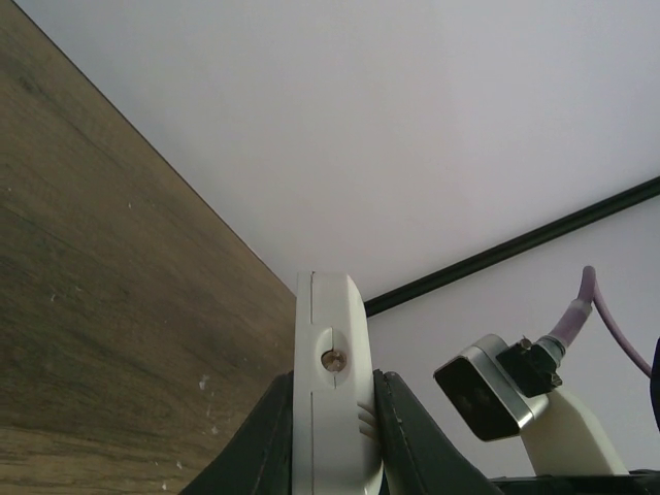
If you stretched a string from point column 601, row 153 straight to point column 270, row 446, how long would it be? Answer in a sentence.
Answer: That's roughly 94.1 centimetres.
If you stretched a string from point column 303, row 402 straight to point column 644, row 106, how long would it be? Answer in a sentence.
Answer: That's roughly 91.8 centimetres.
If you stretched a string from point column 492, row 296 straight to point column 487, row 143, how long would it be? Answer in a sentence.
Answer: That's roughly 36.4 centimetres.
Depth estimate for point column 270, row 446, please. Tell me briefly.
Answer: Around 6.3 centimetres.
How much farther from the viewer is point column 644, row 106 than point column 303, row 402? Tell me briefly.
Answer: 65.3 centimetres.
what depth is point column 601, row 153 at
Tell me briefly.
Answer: Maybe 79.7 centimetres.
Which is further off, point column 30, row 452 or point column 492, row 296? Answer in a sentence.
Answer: I'd go with point column 492, row 296.
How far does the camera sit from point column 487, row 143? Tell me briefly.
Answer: Close to 70.5 centimetres.
